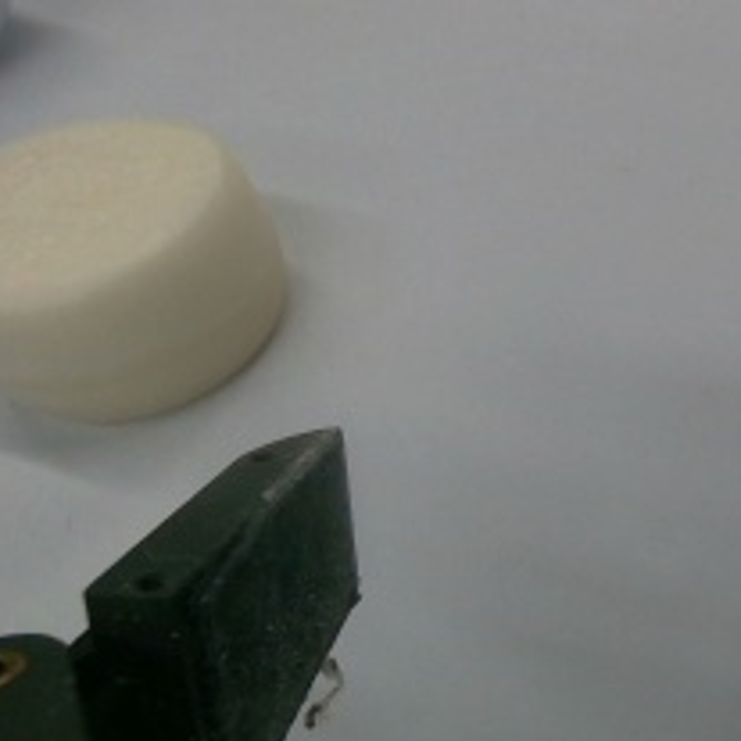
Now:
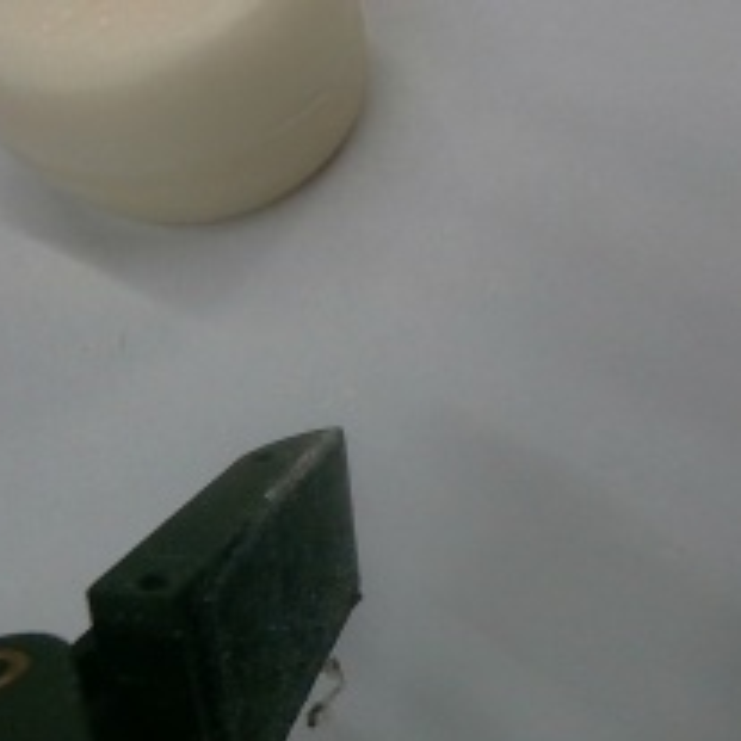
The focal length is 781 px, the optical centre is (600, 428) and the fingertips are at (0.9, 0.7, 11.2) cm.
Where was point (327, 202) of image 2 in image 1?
[256, 385]
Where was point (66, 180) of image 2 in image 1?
[27, 392]
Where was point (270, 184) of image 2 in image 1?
[203, 375]
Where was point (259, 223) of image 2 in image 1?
[196, 410]
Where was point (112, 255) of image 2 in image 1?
[64, 456]
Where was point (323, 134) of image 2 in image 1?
[248, 331]
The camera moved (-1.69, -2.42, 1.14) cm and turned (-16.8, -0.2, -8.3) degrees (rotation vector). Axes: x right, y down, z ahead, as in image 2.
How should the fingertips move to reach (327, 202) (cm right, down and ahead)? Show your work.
Same point in image 1: (256, 385)
Lens distortion: small
With the camera's turn undone = (256, 385) rotated by (16.8, 0.2, 8.3) degrees = (262, 91)
Parallax in y = 91 - 202 = -111 px
Pixels from centre = 91 - 428 = -337 px
Depth = (focal length * move down - pixels from centre * move ahead) / parallax = (781 * (-2.42) - (-337) * 1.14) / (-111) = (-1890.02 - (-384.18)) / (-111) = -1505.84 / (-111) = 13.6 cm
Right of the camera = (x - centre x) * depth / focal length = (327 - 600) * 13.6 / 781 = -4.8 cm
Down from the camera = (y - centre y) * depth / focal length = (202 - 428) * 13.6 / 781 = -3.9 cm
Offset = (right, down, depth) - fingertips = (-4.8, -3.9, 13.6) - (0.9, 0.7, 11.2) = (-5.7, -4.6, 2.4) cm
Between the fingers? no
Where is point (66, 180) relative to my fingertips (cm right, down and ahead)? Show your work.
Same point in image 1: (27, 392)
Lens distortion: small
With the camera's turn undone = (27, 392) rotated by (16.8, 0.2, 8.3) degrees = (17, 62)
Parallax in y = 62 - 180 = -118 px
Pixels from centre = 62 - 428 = -366 px
Depth = (focal length * move down - pixels from centre * move ahead) / parallax = (781 * (-2.42) - (-366) * 1.14) / (-118) = (-1890.02 - (-417.24)) / (-118) = -1472.78 / (-118) = 12.5 cm
Right of the camera = (x - centre x) * depth / focal length = (66 - 600) * 12.5 / 781 = -8.5 cm
Down from the camera = (y - centre y) * depth / focal length = (180 - 428) * 12.5 / 781 = -4.0 cm
Offset = (right, down, depth) - fingertips = (-8.5, -4.0, 12.5) - (0.9, 0.7, 11.2) = (-9.4, -4.7, 1.3) cm
Between the fingers? no
